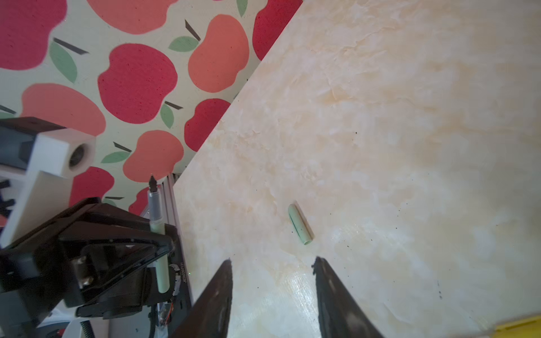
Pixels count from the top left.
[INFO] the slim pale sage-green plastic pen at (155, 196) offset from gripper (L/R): left 10.7 cm
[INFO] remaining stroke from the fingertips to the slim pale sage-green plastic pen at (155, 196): 8.1 cm
